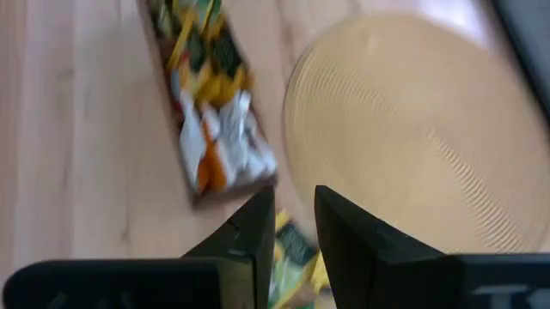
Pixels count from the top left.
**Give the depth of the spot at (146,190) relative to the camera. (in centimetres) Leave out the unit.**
26.6

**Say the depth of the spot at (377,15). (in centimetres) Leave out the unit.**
38.5

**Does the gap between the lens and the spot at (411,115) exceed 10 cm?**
Yes.

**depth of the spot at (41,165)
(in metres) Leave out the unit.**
0.255

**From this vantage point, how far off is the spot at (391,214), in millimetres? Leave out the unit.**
304

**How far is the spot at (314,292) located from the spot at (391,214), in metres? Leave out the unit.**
0.118

